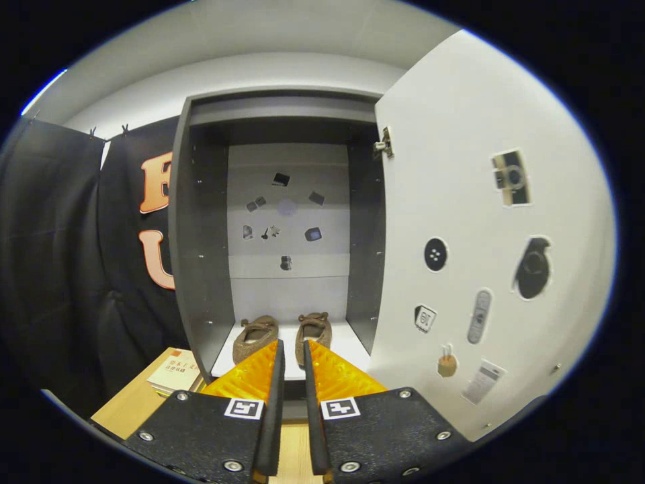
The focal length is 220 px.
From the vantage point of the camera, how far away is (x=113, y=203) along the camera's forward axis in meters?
0.639

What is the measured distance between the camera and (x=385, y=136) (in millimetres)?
302

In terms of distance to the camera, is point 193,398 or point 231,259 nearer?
point 193,398

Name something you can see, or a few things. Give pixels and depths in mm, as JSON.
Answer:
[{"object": "pale bottom shelf", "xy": [351, 346], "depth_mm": 474}, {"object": "shoe cabinet", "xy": [203, 269], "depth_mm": 377}]

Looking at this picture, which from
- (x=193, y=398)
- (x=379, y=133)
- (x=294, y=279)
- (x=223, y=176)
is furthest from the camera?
(x=294, y=279)

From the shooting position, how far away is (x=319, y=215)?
0.616 meters

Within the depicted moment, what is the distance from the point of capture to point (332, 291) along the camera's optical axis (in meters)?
0.638

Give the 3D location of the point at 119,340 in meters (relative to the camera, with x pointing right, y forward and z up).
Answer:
(-0.946, 0.600, -0.539)

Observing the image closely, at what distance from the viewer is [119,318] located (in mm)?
639

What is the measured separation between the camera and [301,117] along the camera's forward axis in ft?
0.997

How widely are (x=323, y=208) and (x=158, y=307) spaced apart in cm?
80.8

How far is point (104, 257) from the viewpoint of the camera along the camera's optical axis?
0.639 m

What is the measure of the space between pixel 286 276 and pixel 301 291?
0.067 m

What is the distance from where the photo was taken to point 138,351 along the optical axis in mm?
672

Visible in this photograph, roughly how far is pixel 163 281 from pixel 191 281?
56.7 cm

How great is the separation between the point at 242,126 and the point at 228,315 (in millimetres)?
513

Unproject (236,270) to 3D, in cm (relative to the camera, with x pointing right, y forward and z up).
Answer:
(-24.1, 58.4, -9.2)

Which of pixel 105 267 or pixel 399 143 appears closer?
pixel 399 143
